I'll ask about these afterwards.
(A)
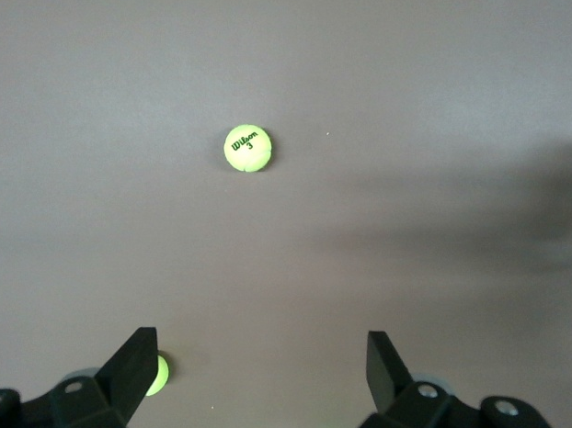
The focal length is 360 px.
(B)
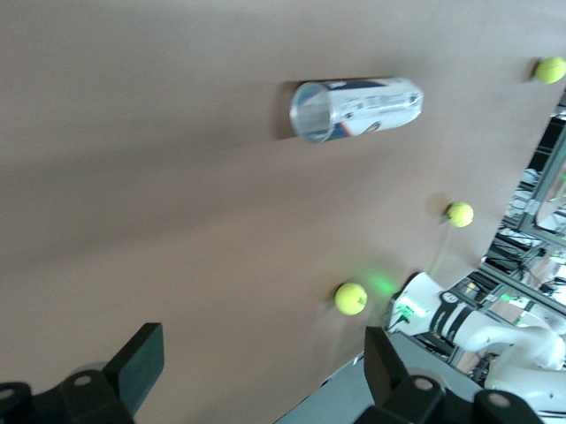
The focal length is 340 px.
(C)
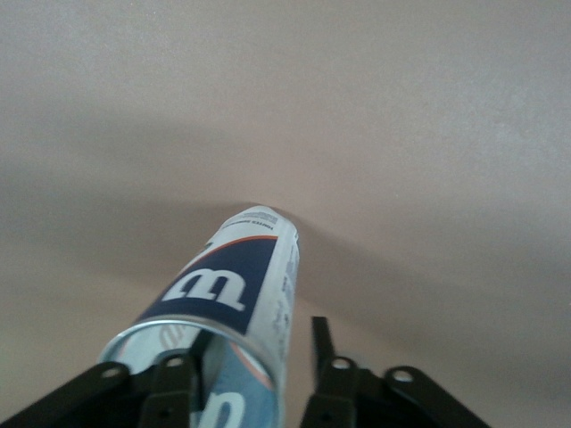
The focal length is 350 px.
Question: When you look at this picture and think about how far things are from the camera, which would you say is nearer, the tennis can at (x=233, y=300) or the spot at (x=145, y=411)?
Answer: The spot at (x=145, y=411)

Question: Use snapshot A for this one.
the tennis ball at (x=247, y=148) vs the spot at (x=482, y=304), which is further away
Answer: The spot at (x=482, y=304)

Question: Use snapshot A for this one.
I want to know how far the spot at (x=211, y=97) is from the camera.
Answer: 54.2 centimetres

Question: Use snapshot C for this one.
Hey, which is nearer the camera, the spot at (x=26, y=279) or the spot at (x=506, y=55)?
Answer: The spot at (x=506, y=55)

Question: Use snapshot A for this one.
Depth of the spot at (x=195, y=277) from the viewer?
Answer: 59.6 centimetres

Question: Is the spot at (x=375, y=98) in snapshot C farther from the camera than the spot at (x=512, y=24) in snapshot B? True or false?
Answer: False

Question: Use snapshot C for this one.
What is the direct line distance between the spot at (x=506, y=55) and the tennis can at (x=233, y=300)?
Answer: 28.7 centimetres

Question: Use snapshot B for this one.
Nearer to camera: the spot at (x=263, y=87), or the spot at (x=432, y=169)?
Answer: The spot at (x=263, y=87)

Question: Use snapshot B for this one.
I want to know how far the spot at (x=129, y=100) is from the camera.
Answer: 32.1 centimetres

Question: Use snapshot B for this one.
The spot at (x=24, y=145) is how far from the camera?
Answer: 28.4 centimetres

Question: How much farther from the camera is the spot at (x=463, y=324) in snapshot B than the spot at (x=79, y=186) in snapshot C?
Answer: 58.2 centimetres

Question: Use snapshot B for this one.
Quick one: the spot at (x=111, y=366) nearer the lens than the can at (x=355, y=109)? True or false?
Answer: True

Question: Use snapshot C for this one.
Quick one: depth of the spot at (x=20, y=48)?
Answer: 29.8 centimetres

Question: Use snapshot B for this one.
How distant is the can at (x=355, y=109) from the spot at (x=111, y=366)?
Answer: 38.8 centimetres

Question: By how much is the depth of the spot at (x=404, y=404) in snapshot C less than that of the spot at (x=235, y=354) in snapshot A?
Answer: 52.3 centimetres

